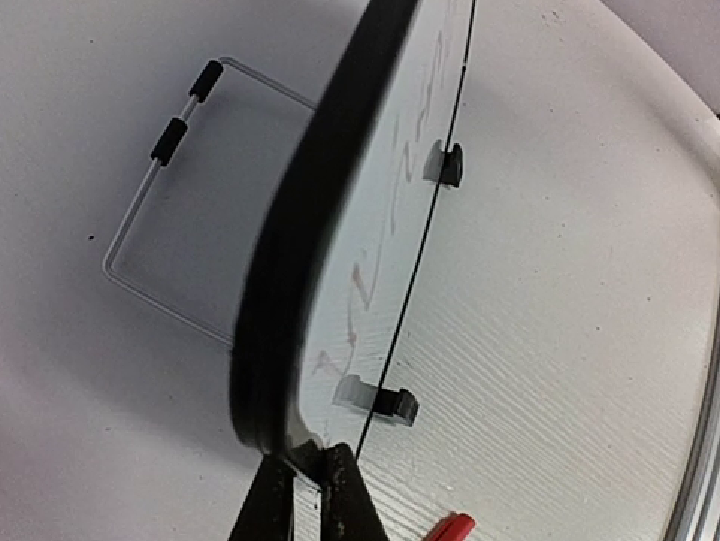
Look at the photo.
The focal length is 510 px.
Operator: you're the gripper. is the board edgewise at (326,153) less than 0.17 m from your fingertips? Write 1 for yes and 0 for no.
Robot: 1
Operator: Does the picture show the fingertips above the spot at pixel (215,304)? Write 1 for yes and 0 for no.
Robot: 0
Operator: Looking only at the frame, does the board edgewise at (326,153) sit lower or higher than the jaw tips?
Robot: higher
